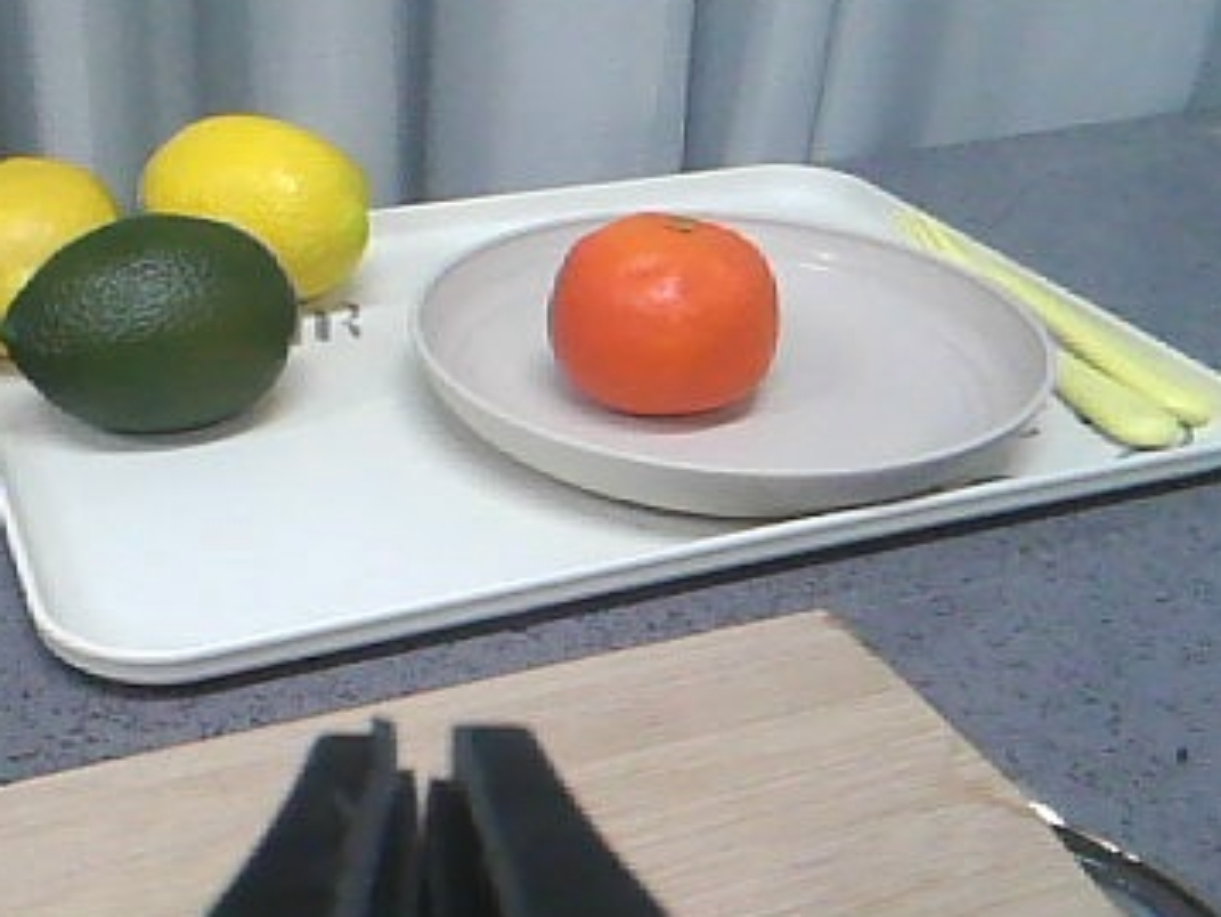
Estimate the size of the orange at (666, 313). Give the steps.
Actual size ≈ 6.8 cm
Opposite edges: (548, 313), (778, 313)
Apparent size = 778 - 548 = 230 px
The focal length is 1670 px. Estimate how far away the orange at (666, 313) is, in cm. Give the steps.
Depth = focal length × actual size / apparent size = 1670 × 6.8 / 230 = 49.4 cm
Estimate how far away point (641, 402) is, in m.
0.501
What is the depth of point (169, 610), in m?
0.426
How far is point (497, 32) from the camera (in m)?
0.691
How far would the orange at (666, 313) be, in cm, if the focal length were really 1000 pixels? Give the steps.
Depth = focal length × actual size / apparent size = 1000 × 6.8 / 230 = 29.6 cm
